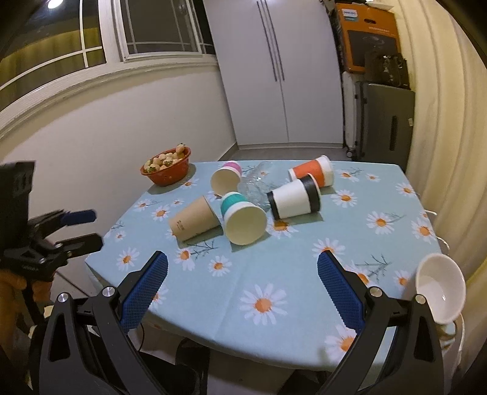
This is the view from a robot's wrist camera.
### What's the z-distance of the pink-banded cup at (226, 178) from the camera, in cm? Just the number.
42.5

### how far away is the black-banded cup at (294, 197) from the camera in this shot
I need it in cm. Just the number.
31.8

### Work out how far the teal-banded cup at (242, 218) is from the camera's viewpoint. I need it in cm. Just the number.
29.7

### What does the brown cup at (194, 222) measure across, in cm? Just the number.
5.8

